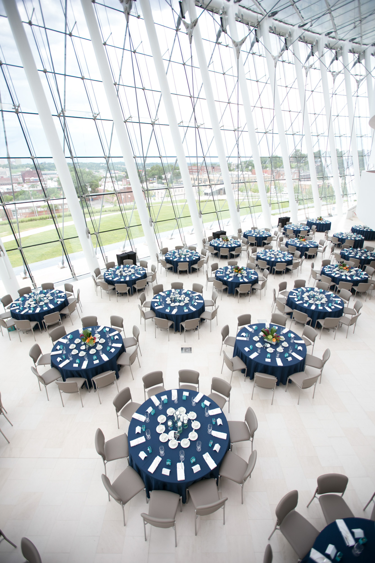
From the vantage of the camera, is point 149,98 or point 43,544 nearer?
point 43,544

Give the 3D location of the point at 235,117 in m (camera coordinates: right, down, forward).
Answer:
(3.65, -12.46, 19.55)

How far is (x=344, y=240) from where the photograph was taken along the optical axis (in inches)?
698

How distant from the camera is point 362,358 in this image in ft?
27.1

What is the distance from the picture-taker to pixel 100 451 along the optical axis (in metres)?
4.80

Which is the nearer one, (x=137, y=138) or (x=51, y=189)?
(x=51, y=189)

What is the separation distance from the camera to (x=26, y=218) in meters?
12.3

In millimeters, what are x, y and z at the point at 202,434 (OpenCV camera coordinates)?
(294, 2904, 4898)

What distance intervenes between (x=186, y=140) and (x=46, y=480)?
1833 cm

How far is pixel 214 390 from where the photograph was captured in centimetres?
634

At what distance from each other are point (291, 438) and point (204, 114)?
19.3m

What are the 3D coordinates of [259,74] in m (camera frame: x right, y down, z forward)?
(5.85, -16.80, 20.91)

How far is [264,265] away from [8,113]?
13717 mm

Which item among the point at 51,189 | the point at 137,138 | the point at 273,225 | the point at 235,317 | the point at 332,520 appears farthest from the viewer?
the point at 273,225

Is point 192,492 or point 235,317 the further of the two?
point 235,317

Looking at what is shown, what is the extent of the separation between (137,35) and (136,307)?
50.0 feet

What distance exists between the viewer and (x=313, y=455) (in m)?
5.43

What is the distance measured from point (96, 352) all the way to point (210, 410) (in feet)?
12.0

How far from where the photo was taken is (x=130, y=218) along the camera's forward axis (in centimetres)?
1588

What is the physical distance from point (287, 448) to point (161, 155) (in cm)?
1615

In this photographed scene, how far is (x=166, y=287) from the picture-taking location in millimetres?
13094

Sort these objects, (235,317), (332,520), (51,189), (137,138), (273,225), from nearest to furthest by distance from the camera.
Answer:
(332,520) < (235,317) < (51,189) < (137,138) < (273,225)

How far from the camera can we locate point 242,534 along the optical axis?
4270mm
